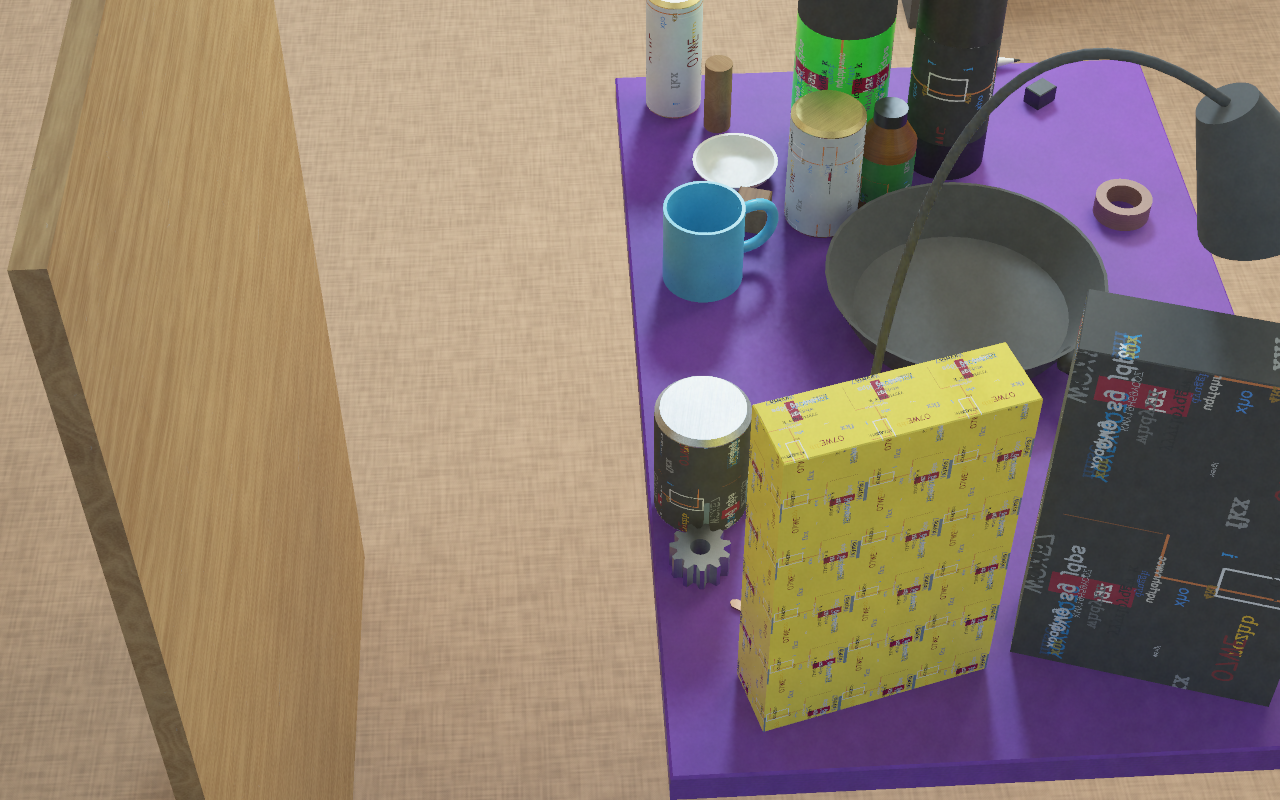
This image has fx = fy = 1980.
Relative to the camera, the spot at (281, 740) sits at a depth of 1.72 meters.
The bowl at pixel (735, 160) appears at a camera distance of 1.85 meters.
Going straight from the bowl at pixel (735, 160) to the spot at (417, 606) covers 0.83 meters.
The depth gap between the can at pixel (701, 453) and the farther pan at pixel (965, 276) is 0.27 meters.
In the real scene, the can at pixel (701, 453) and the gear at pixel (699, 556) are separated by 0.08 meters, point to point.
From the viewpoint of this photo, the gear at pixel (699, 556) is 1.50 meters away.
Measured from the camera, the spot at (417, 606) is 2.43 meters away.
